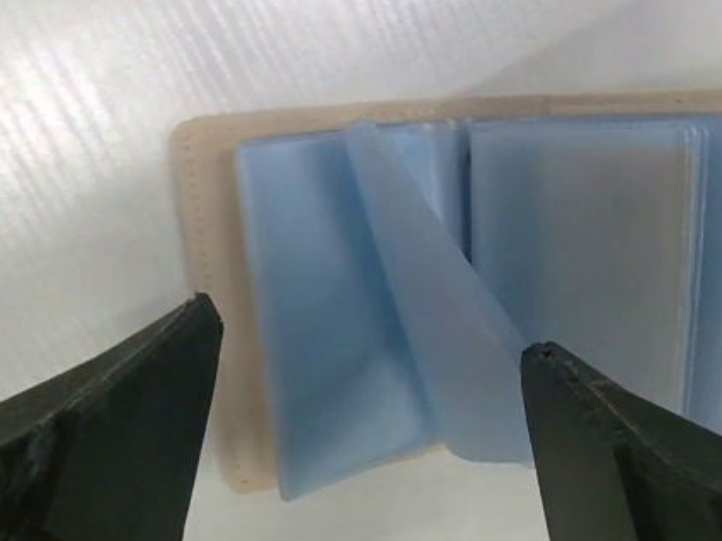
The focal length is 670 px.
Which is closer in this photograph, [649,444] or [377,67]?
[649,444]

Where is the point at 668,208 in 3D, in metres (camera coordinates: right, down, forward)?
(0.067, -0.014, 0.141)

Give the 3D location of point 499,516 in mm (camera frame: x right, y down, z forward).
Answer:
(45, 80, 213)

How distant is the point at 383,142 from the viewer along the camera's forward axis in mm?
152

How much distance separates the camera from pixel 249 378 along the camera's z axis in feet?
0.585

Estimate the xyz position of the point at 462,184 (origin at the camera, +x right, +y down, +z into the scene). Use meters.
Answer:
(0.026, -0.022, 0.171)

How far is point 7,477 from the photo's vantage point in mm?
74

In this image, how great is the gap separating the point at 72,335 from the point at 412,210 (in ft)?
0.307

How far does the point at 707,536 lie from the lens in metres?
0.061

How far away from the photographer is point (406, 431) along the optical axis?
177 mm

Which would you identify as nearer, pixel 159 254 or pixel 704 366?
pixel 704 366

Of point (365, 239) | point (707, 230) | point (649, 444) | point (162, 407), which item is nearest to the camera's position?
point (649, 444)

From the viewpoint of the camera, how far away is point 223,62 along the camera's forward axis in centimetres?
16.4

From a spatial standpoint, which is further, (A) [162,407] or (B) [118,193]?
(B) [118,193]

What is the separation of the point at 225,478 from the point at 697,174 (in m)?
0.146

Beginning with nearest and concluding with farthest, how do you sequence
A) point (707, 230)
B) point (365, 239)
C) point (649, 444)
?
point (649, 444)
point (707, 230)
point (365, 239)

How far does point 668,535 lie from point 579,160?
9.5 cm

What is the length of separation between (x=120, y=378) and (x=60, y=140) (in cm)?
7.9

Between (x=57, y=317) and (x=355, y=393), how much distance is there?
7.8cm

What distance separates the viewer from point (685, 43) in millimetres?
185

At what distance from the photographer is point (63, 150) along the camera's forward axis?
162 millimetres

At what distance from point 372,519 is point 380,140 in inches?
4.66

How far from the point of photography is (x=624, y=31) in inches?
7.10
